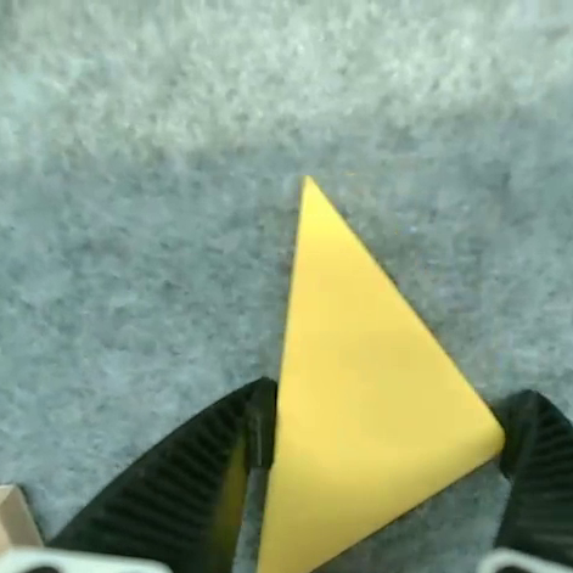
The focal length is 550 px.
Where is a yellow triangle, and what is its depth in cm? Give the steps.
Location: (382, 425)
Edges: (280, 380), (484, 404)
Size in pixels = √((484 − 280)² + (404 − 380)²) = 205 px
True size ≈ 4.0 cm
Depth = focal length × true size ÷ size in pixels = 550 × 4.0 ÷ 205 = 10.7 cm
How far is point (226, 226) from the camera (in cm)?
10.5
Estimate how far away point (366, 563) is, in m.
0.13
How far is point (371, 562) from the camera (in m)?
0.13
